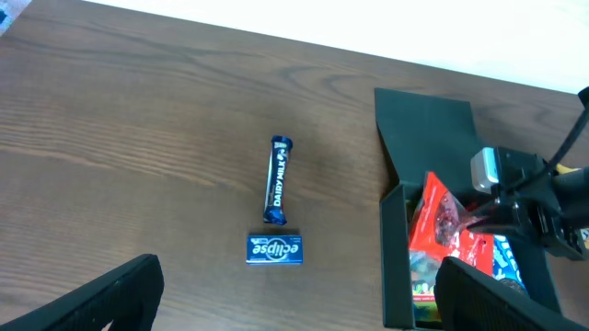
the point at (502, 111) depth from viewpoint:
0.606 m.
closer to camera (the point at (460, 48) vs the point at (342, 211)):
The point at (342, 211).
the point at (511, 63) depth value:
0.621 m.
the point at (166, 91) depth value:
0.530 m.
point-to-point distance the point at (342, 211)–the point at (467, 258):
0.180 m.
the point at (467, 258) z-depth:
0.401 m.
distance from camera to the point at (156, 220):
0.430 m.
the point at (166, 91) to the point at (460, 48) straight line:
0.581 m.
